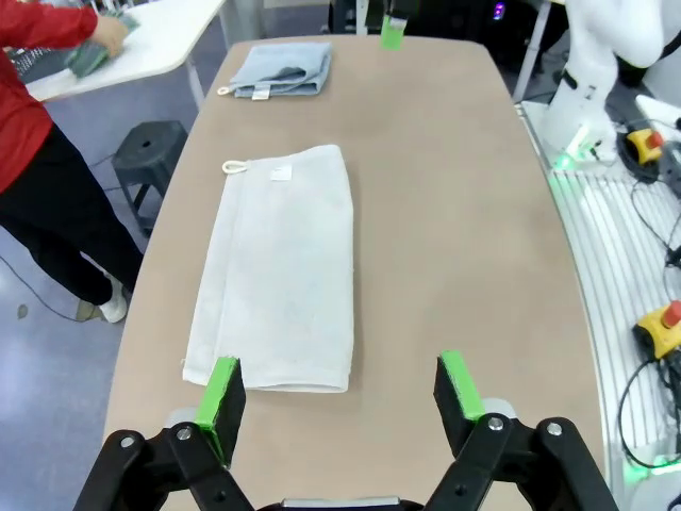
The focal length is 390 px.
Determine whether the spot at column 292, row 124 or the spot at column 332, row 31 is closer to the camera. Answer: spot at column 292, row 124
how far away is the spot at column 607, row 211 from the camera in this shot
Give it in m. Digits only. Answer: 0.690
Based on this photo, what's the distance between the spot at column 607, row 211 and the spot at column 462, row 39? Give it in m. Digits only. Answer: 1.359
does the spot at column 462, row 39 exceed 4 m in distance from the camera Answer: no
What is the distance between the camera and the spot at column 460, row 28? Give it in m. Digits only. Answer: 1.572
Give the depth of the spot at column 172, row 322 relative to the camera. Give it in m. Digits only. Answer: 0.444
What's the depth of the spot at column 629, row 487 in this frame? Give it in m. Digits only. Answer: 0.412
